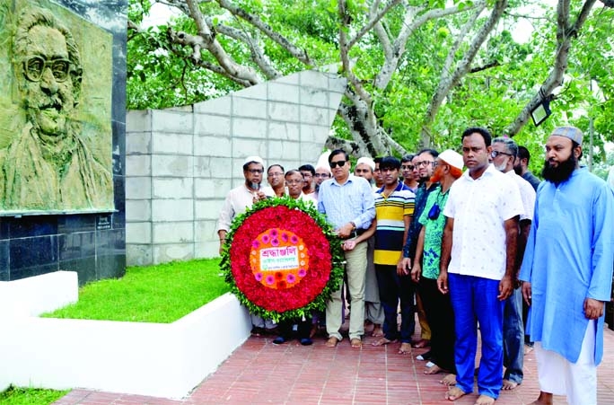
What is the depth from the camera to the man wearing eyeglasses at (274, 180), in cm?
607.4
